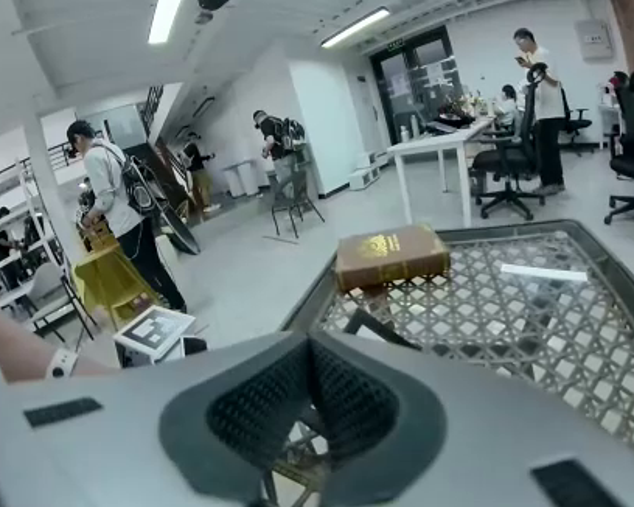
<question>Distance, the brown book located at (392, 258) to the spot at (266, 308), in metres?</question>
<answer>1.372</answer>
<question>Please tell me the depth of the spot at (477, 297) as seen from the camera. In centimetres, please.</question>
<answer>36.5</answer>
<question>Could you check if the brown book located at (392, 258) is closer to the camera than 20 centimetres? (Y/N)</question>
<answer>N</answer>
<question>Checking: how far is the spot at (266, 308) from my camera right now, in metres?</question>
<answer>1.664</answer>
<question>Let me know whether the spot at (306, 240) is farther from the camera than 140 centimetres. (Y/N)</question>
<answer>Y</answer>
